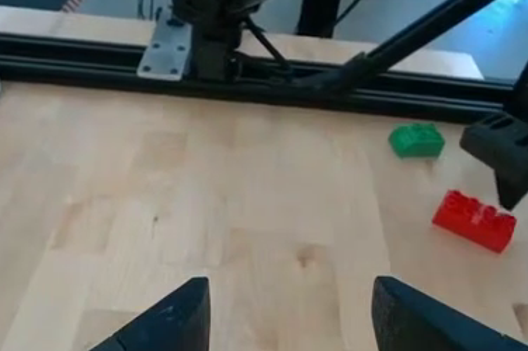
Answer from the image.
[request] Is there more horizontal room between the green block seen at x=417, y=141 and the right edge of the photo than between it and the left edge?
[reply] no
[request] The red block seen at x=473, y=221 should sit in the middle of the final image. Trimming is not allowed, only adding canvas: which side, right or left?
[reply] right
[request] Is the red block seen at x=473, y=221's pixel x-coordinate greater than half the image width?
[reply] yes
